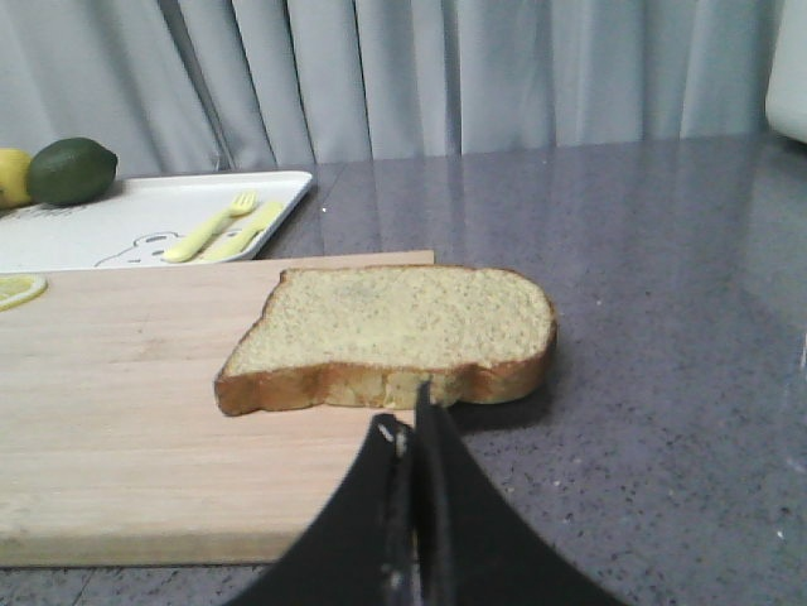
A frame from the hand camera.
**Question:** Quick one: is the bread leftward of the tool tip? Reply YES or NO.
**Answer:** YES

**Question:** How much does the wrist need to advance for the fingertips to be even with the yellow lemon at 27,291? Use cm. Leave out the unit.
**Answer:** 26.9

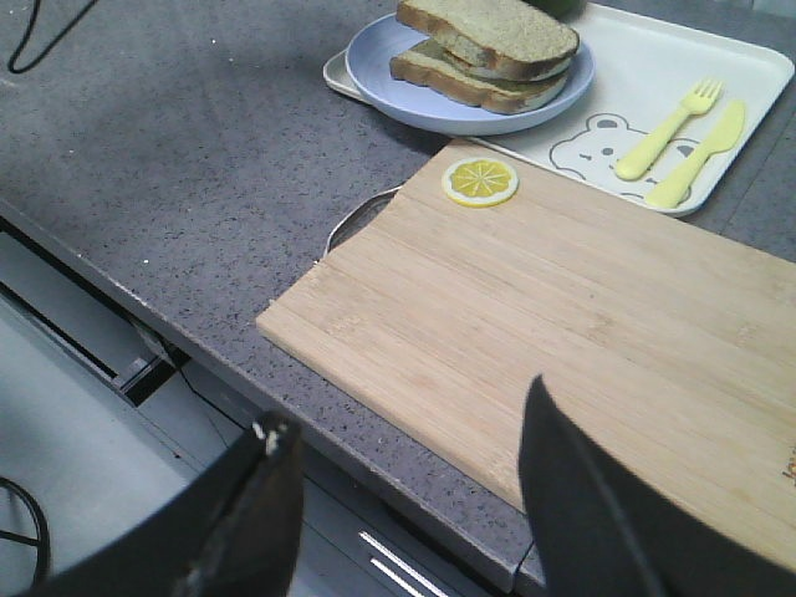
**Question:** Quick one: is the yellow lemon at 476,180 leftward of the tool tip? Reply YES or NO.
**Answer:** NO

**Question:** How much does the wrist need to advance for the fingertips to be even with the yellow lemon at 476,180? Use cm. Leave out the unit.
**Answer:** 37.3

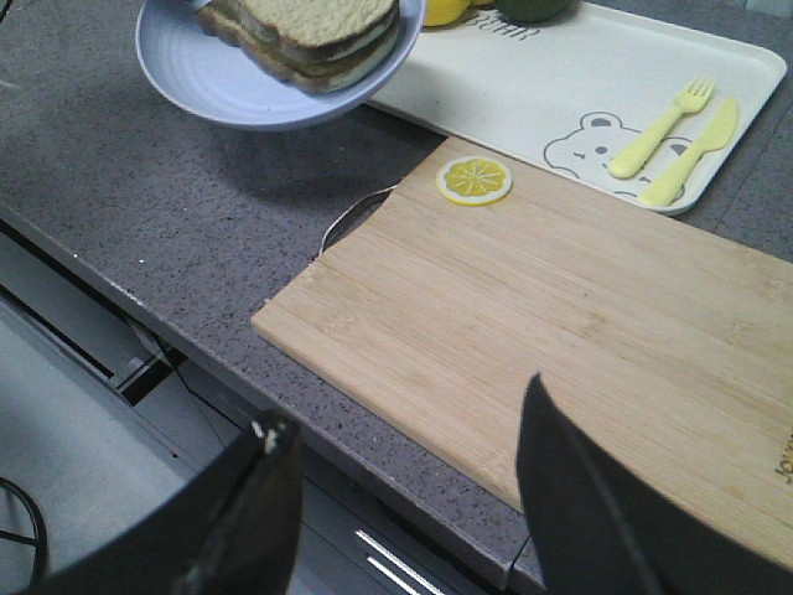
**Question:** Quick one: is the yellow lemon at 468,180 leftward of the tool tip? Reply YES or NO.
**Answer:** NO

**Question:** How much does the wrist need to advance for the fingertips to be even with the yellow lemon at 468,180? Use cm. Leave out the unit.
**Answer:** 37.3

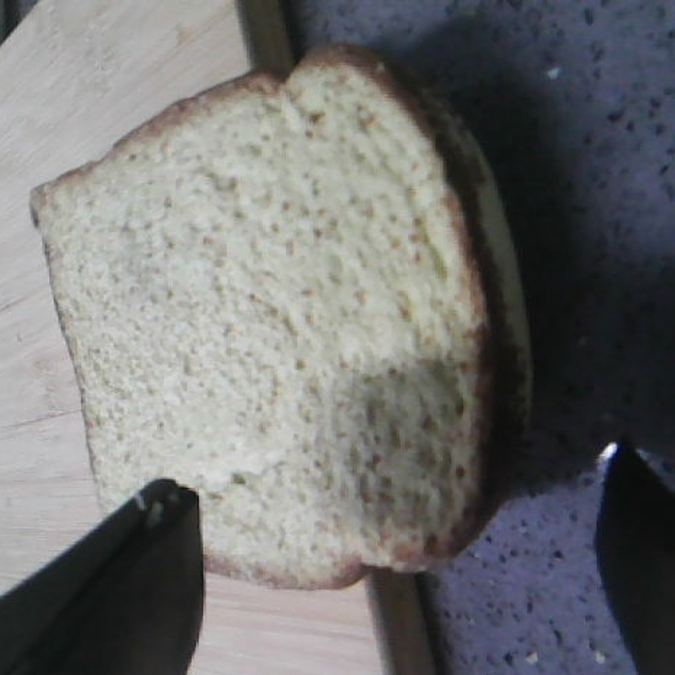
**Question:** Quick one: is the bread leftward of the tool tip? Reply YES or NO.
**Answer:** YES

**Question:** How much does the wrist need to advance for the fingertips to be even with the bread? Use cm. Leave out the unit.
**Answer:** 4.8

